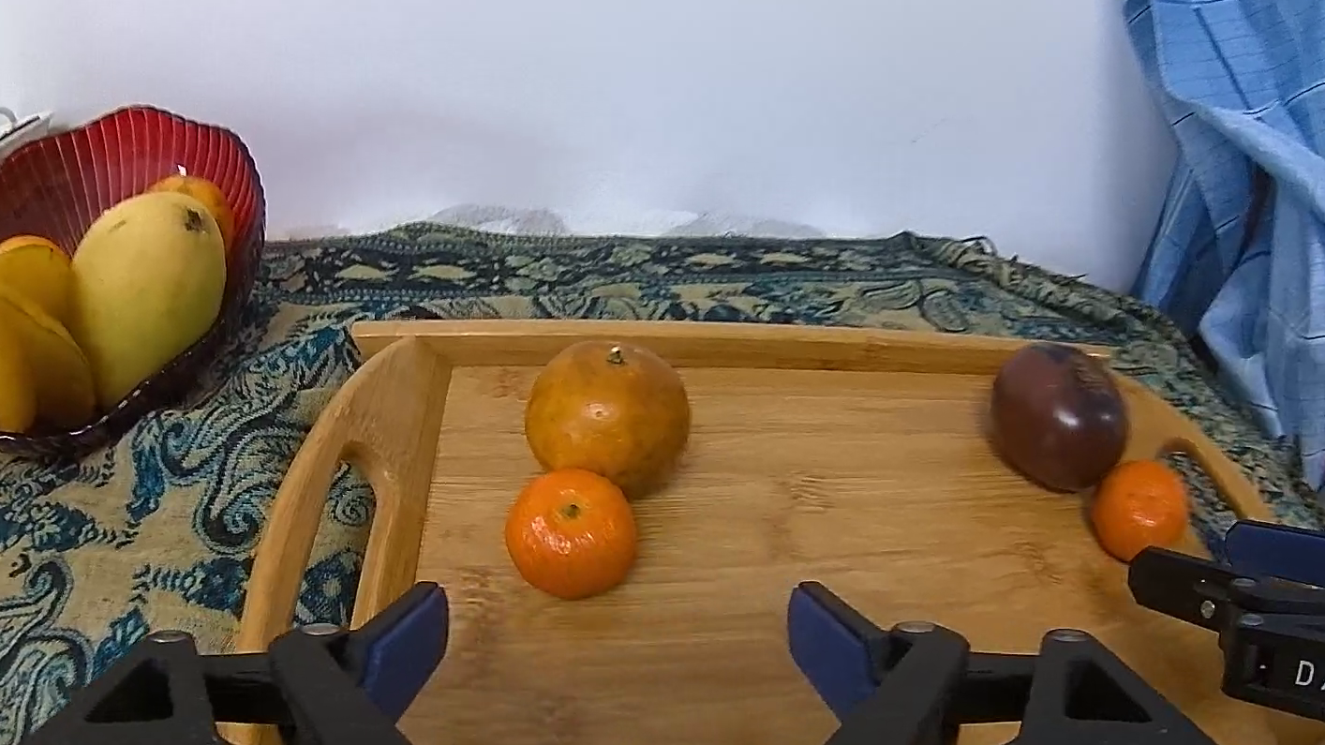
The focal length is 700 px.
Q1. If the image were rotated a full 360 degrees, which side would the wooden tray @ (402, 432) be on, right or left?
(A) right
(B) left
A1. (B) left

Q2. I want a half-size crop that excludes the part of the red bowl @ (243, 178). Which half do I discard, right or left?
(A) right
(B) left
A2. (B) left

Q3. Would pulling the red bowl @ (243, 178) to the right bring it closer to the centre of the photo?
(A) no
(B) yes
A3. (B) yes

